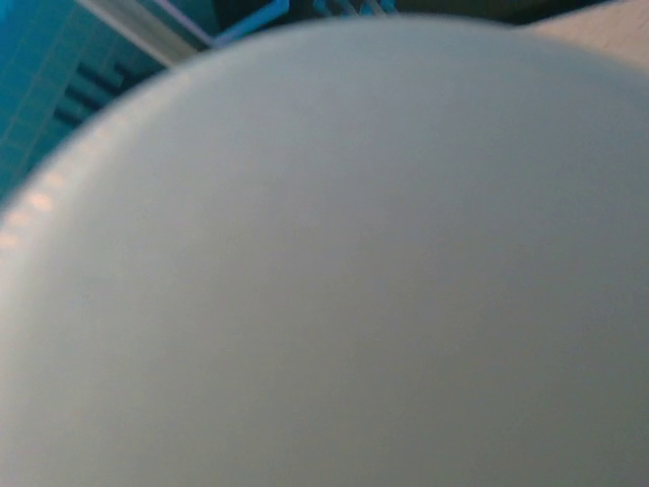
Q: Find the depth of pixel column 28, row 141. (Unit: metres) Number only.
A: 0.622
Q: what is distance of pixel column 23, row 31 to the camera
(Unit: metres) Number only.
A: 0.606
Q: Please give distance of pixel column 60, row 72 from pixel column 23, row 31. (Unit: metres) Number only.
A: 0.066
